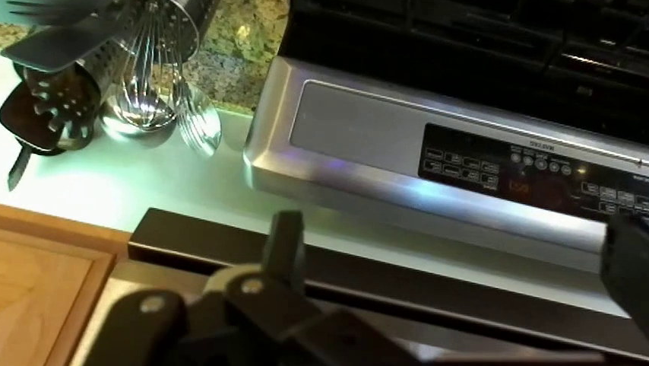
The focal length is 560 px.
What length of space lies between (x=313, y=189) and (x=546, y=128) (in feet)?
1.122

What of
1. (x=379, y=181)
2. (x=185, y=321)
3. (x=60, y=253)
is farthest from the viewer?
(x=379, y=181)

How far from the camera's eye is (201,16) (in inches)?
26.98

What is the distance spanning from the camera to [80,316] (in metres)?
0.375

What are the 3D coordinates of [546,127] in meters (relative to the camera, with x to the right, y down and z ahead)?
(0.310, -0.078, 0.766)

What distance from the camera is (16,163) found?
768mm

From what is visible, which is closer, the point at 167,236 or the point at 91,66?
the point at 167,236

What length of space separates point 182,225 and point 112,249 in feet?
0.293

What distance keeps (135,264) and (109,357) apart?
0.244m

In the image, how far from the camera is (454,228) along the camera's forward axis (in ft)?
2.300

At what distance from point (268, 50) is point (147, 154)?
272 mm

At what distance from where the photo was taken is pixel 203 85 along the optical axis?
920 mm

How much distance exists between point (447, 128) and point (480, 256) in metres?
0.181

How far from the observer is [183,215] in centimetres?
36.2

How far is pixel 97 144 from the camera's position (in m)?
0.782

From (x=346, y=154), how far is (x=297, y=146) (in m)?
0.062

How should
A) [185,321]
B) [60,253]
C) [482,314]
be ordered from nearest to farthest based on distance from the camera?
[185,321] → [482,314] → [60,253]

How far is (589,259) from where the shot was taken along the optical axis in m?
0.697

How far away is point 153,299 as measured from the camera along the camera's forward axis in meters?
0.108

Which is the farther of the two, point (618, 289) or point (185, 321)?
point (618, 289)

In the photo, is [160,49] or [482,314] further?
[160,49]

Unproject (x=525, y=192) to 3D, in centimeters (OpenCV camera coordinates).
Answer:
(26.1, 1.2, 71.1)

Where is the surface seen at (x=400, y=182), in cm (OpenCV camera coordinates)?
(9.7, -0.1, 69.8)
